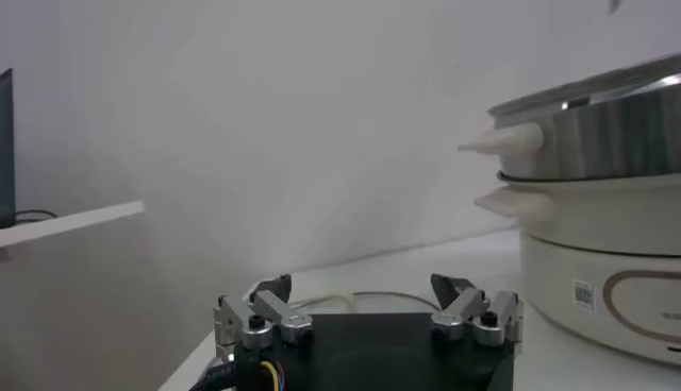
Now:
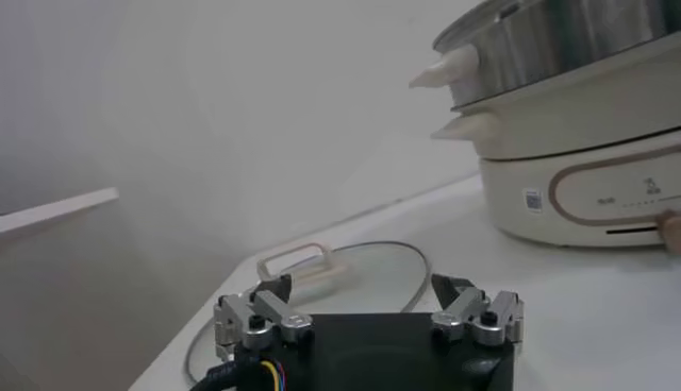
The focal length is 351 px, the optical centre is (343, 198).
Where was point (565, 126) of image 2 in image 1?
[632, 228]
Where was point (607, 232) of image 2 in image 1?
[668, 348]
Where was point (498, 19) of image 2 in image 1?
[566, 107]
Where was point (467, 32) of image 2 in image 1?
[532, 111]
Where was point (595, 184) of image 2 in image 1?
[661, 295]
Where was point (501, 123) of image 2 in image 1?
[557, 208]
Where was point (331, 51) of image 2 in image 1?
[372, 88]
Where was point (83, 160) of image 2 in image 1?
[113, 164]
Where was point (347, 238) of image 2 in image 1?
[366, 281]
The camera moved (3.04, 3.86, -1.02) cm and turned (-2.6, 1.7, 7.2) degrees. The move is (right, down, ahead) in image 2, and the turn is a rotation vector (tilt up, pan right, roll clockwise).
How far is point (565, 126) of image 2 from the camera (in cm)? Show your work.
Match in image 1: (632, 228)
Lens distortion: small
Without the rotation = (632, 228) rotated by (2.6, -1.7, -7.2) degrees = (615, 177)
Disparity in y = 177 - 126 = 51 px
Pixels from centre = 177 - 198 = -21 px
Depth = (focal length * move down - pixels from centre * move ahead) / disparity = (351 * 3.86 - (-21) * (-1.02)) / 51 = (1354.86 - 21.42) / 51 = 1333.44 / 51 = 26.1 cm
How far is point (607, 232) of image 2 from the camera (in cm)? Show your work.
Match in image 1: (668, 348)
Lens distortion: small
Without the rotation = (668, 348) rotated by (2.6, -1.7, -7.2) degrees = (659, 287)
Disparity in y = 287 - 232 = 55 px
Pixels from centre = 287 - 198 = 89 px
Depth = (focal length * move down - pixels from centre * move ahead) / disparity = (351 * 3.86 - 89 * (-1.02)) / 55 = (1354.86 - (-90.78)) / 55 = 1445.64 / 55 = 26.3 cm
